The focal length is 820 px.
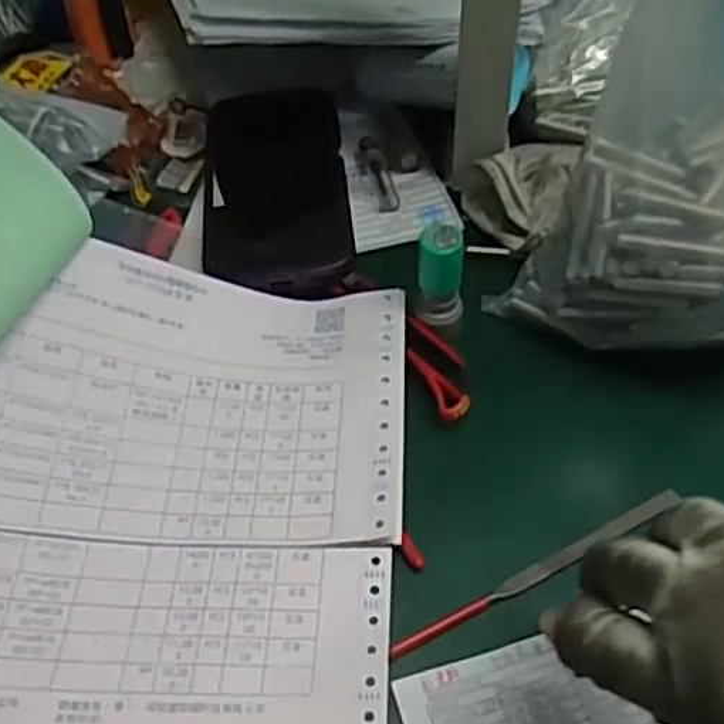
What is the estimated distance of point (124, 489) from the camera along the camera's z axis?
1.179 ft

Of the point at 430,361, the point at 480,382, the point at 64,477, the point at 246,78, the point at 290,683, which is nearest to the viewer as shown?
the point at 290,683

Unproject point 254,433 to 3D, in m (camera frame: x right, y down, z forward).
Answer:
(-0.049, 0.033, 0.381)

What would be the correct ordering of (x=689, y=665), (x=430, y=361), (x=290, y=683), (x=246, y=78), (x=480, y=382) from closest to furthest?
(x=689, y=665)
(x=290, y=683)
(x=430, y=361)
(x=480, y=382)
(x=246, y=78)

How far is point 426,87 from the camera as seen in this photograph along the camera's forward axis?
519mm

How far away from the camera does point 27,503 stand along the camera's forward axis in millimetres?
349

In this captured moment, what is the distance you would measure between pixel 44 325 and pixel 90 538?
0.099m

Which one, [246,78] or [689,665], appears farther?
[246,78]

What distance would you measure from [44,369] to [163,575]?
0.108 metres

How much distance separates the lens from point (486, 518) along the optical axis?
463 mm

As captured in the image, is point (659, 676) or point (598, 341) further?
point (598, 341)

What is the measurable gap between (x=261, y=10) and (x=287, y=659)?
1.110 ft

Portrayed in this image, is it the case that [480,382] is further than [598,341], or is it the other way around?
[480,382]

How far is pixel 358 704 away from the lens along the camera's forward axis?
0.299 m

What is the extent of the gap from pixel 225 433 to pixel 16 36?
0.394 metres

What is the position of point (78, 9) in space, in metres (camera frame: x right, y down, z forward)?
(-0.188, -0.235, 0.575)

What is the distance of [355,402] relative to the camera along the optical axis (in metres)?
0.384

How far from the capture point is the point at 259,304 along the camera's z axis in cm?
42.3

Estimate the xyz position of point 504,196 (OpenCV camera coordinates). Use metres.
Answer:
(0.078, -0.090, 0.451)

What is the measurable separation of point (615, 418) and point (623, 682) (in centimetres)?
23.2

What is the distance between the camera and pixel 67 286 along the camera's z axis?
15.28 inches

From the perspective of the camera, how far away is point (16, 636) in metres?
0.320
